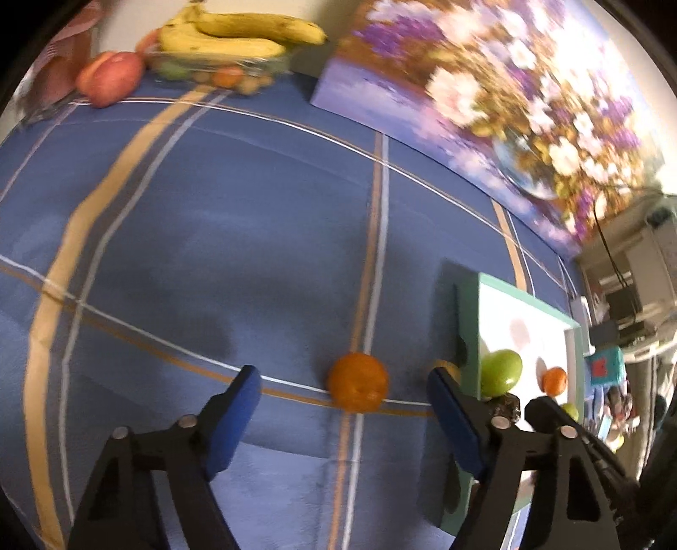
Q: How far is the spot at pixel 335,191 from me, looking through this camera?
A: 20.5 cm
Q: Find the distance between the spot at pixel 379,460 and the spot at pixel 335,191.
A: 21.0 cm
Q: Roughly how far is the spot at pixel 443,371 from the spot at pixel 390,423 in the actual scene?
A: 8.2 cm
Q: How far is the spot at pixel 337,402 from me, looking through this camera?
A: 14.1 cm
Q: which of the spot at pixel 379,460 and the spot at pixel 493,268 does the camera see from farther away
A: The spot at pixel 493,268
